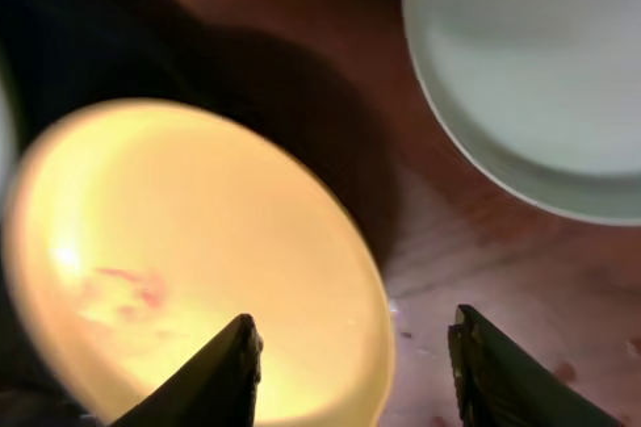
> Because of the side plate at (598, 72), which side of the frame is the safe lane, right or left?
left
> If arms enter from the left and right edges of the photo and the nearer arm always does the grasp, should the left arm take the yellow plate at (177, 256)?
yes
